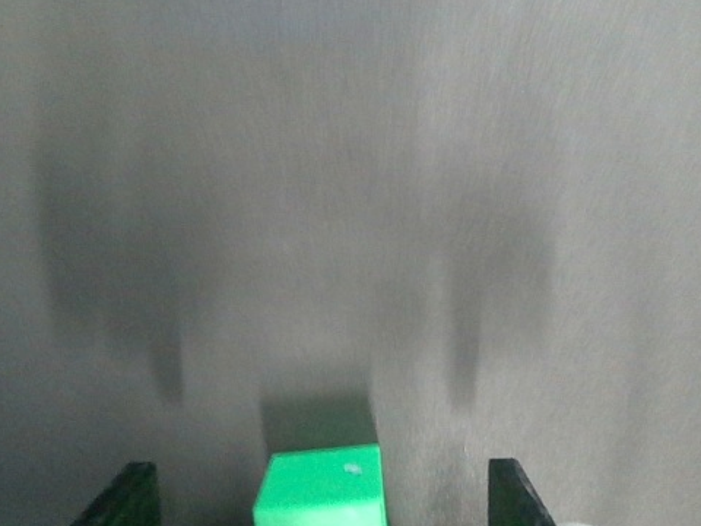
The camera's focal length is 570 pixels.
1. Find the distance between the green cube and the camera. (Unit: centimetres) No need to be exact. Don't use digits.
fourteen centimetres
